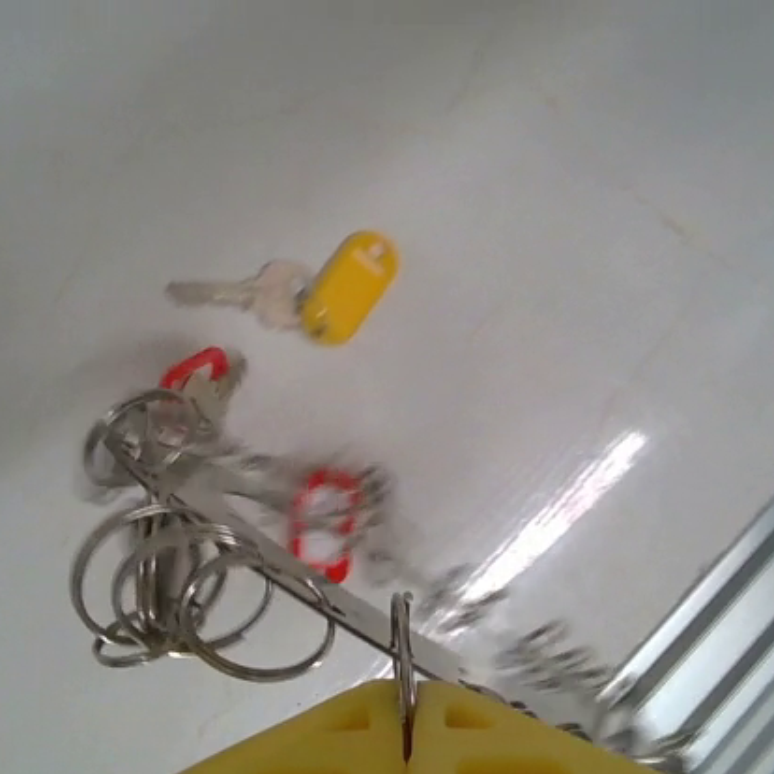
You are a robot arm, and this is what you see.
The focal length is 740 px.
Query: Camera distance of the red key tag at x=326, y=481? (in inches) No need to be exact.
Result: Close to 11 in.
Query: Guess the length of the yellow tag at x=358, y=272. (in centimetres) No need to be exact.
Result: It's about 5 cm long.
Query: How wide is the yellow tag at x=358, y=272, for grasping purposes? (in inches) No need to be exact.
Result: 1 in or so.
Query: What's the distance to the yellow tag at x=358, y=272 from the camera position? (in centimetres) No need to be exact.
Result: Its depth is about 28 cm.
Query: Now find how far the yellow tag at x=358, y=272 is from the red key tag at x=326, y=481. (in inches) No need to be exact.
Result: About 3 in apart.
